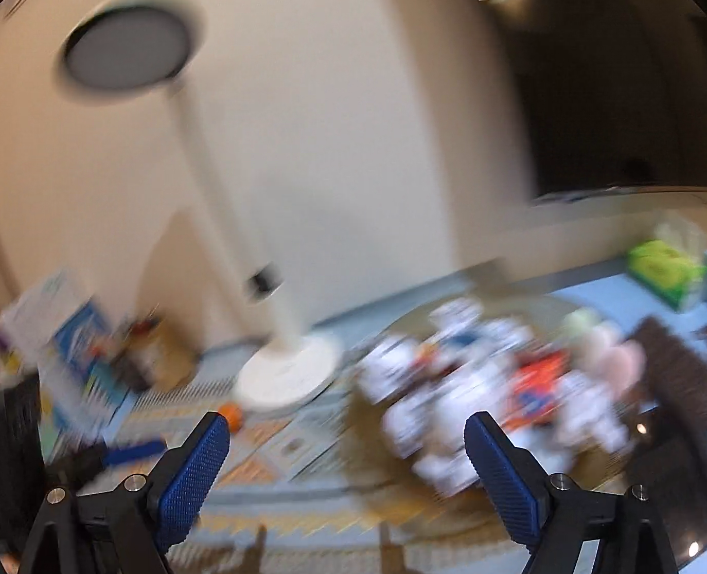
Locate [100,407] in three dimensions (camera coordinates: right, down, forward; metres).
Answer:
(-0.485, 0.212, 0.428)

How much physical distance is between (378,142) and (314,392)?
1.108 ft

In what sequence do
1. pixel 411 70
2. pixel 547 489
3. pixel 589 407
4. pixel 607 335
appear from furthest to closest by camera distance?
pixel 411 70, pixel 607 335, pixel 589 407, pixel 547 489

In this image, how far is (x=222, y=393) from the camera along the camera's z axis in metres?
0.440

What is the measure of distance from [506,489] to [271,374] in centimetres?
39.5

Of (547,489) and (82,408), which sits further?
(82,408)

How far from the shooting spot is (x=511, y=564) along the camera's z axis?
14.3cm

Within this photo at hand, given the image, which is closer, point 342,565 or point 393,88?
point 342,565

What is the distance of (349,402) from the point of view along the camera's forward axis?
1.172ft

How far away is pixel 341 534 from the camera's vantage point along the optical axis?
0.686ft

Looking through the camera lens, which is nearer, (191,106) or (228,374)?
(191,106)

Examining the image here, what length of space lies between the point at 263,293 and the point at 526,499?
40.0 cm

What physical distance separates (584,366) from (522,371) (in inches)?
2.54

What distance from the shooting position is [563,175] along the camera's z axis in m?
0.308

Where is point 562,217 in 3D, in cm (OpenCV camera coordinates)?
(34.0, -12.5, 42.9)

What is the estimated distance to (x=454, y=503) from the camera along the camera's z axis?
20.9 cm

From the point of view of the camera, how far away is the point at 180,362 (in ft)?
1.551

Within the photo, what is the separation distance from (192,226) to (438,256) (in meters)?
0.386

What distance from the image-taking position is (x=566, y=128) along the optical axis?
11.08 inches

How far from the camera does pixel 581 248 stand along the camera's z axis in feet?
1.473

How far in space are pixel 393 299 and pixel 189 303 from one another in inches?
14.01

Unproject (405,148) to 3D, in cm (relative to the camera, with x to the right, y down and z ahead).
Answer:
(7.1, -19.2, 40.2)

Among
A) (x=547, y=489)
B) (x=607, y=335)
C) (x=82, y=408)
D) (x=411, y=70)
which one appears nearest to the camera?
(x=547, y=489)
